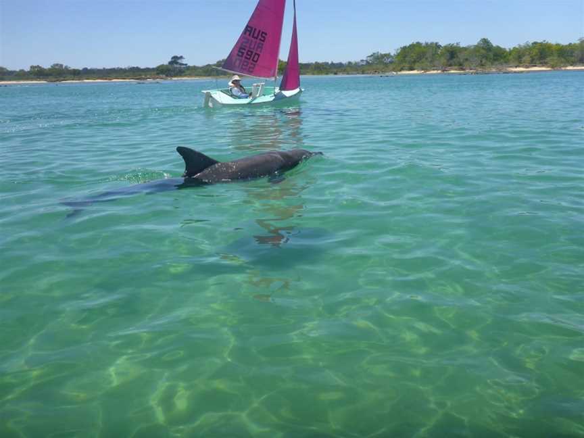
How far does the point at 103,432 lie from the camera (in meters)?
3.33

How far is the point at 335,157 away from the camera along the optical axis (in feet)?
40.7

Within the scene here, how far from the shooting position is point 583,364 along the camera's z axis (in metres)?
3.88

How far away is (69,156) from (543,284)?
12965 millimetres

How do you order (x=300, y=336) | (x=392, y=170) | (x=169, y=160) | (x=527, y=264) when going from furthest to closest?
(x=169, y=160)
(x=392, y=170)
(x=527, y=264)
(x=300, y=336)

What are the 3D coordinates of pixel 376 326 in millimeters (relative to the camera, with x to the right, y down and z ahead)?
(799, 1024, 4500)

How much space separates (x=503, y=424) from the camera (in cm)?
332

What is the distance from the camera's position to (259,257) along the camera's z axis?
607cm

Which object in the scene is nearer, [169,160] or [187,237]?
[187,237]

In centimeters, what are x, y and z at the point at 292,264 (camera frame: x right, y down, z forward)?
(0, 56, 580)

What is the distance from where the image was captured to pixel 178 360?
4070 millimetres

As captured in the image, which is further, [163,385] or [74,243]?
[74,243]

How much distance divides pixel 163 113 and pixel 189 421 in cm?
2735

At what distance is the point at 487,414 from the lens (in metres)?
3.41

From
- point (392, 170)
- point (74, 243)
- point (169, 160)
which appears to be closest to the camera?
point (74, 243)

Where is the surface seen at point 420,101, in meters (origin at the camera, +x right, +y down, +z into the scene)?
(8.87, -8.12, 32.62)

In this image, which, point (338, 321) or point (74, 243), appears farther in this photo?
point (74, 243)

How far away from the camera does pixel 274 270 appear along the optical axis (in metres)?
5.65

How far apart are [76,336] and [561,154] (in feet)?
37.7

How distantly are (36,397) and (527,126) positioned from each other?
16.8m

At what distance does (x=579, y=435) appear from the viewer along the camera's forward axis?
320cm

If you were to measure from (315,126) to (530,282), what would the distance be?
1528 centimetres

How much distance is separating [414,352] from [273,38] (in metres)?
28.3
